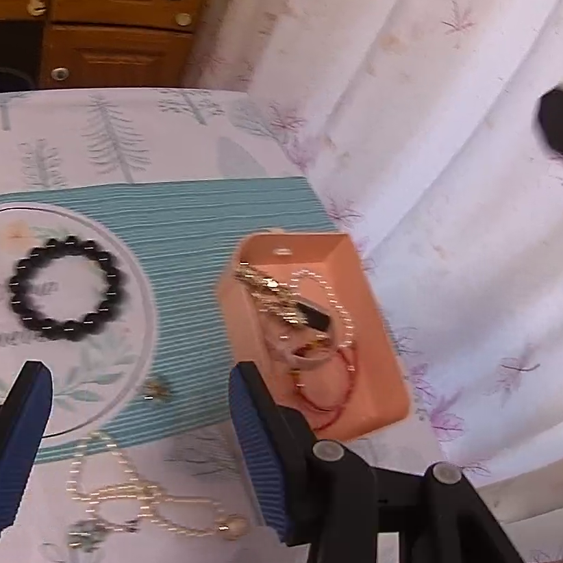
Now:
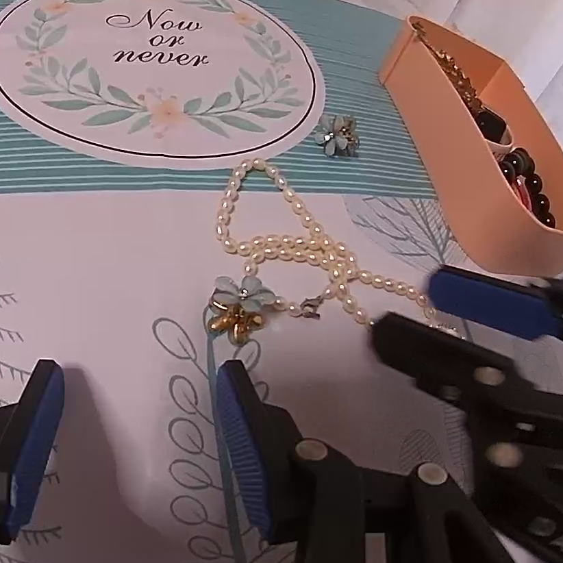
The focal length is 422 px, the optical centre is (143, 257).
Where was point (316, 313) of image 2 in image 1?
[134, 528]
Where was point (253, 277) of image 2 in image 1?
[95, 512]
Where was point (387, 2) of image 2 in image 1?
[248, 154]
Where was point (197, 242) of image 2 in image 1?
[60, 498]
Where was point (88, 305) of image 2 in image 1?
[6, 541]
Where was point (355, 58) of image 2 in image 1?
[193, 276]
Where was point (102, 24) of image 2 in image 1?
out of view
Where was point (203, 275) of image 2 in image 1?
[65, 518]
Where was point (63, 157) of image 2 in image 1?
out of view
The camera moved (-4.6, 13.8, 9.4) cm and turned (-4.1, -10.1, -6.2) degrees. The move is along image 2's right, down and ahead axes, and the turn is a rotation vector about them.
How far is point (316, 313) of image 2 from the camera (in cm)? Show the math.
Match in image 1: (134, 528)
Lens distortion: too large to triangulate
Estimated depth ≈ 14.7 cm
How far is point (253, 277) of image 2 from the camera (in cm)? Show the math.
Match in image 1: (95, 512)
Lens distortion: too large to triangulate
Estimated depth ≈ 15.2 cm
